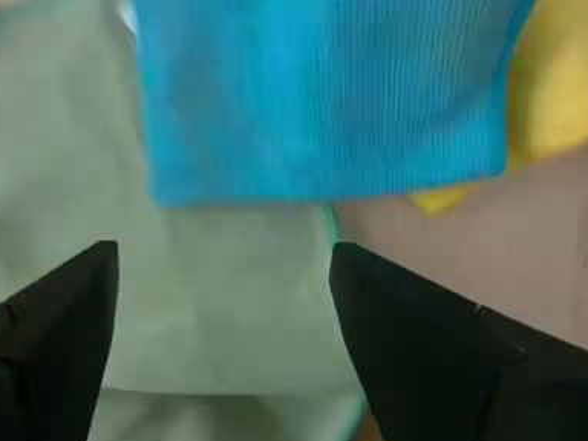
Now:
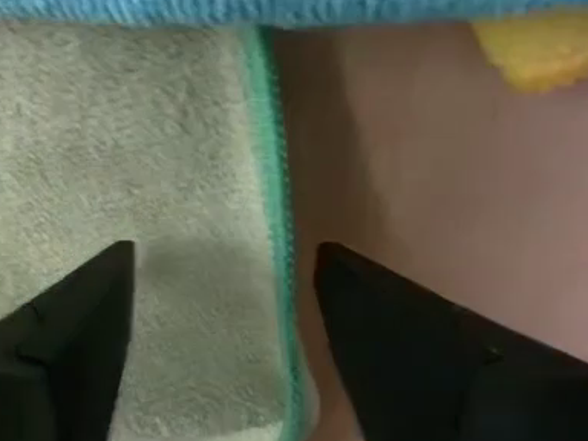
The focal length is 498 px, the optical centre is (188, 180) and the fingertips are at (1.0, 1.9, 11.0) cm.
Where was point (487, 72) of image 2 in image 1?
[417, 214]
